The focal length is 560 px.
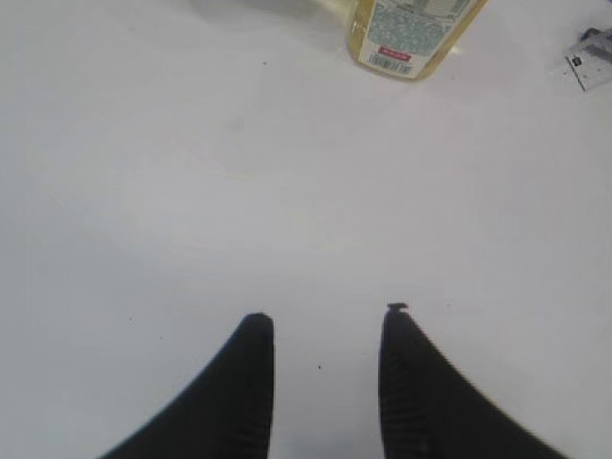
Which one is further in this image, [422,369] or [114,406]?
[114,406]

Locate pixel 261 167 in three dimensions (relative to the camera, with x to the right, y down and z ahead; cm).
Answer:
(-2.7, -3.8, 34.0)

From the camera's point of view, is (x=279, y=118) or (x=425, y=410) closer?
(x=425, y=410)

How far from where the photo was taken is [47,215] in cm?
33.4

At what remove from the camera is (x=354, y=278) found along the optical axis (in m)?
0.338

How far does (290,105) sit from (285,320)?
132 millimetres

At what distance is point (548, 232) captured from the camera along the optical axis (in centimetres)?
34.4

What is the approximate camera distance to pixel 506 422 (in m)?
0.079

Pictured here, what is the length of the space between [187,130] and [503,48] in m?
0.205

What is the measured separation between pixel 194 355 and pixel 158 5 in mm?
214

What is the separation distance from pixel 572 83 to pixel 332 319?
21.2 cm

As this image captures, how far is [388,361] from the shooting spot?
0.106 metres

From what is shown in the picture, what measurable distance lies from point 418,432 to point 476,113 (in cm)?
29.6

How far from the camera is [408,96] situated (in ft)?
1.135

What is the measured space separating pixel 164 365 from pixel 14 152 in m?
0.154

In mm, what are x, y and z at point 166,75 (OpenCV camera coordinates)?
(-85, -94, 341)

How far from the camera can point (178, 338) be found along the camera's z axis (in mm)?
332

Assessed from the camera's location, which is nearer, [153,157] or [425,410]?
[425,410]

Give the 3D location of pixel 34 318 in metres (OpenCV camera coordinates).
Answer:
(-0.156, 0.051, 0.331)

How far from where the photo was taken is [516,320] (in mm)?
340

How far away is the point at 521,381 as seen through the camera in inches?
13.32
